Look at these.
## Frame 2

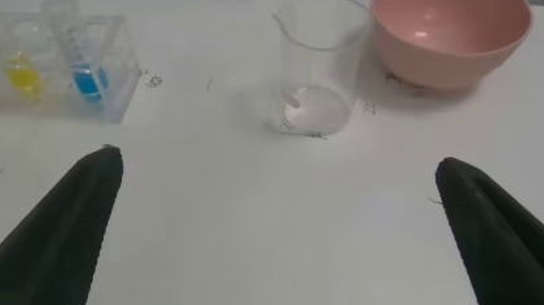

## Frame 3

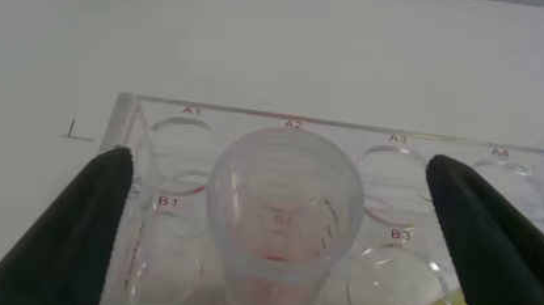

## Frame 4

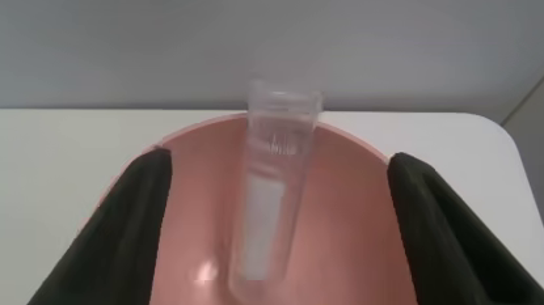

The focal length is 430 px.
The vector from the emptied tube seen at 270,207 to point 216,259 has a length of 0.045 metres.
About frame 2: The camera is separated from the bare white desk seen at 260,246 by 0.347 metres.
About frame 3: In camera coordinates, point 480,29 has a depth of 0.292 metres.
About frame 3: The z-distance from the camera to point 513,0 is 0.308 metres.
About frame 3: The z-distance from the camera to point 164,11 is 0.272 metres.
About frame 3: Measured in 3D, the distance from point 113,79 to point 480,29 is 0.235 metres.
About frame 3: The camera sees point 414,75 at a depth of 0.265 metres.
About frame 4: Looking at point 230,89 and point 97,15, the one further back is point 230,89.
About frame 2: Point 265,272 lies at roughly 0.332 metres from the camera.
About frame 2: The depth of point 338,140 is 0.420 metres.
